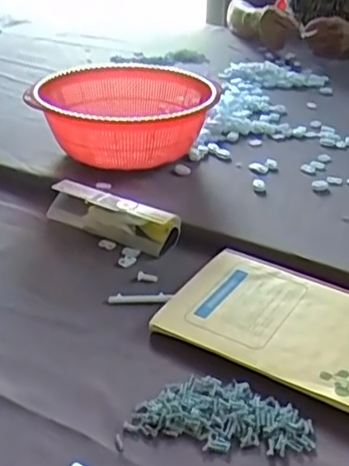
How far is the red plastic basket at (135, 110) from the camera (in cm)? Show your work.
Opposite edges: (24, 94), (221, 94)
Physical size ~ 25.8 cm
Apparent size = 221 - 24 = 197 px
Focal length ~ 610 px
Distance from the camera = focal length * physical size / apparent size = 610 * 25.8 / 197 = 79.9 cm
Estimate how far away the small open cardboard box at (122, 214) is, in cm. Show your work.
Opposite edges: (51, 188), (180, 232)
Physical size ~ 14.9 cm
Apparent size = sqrt((180 - 51)**2 + (232 - 188)**2) = 136 px
Distance from the camera = focal length * physical size / apparent size = 610 * 14.9 / 136 = 66.8 cm
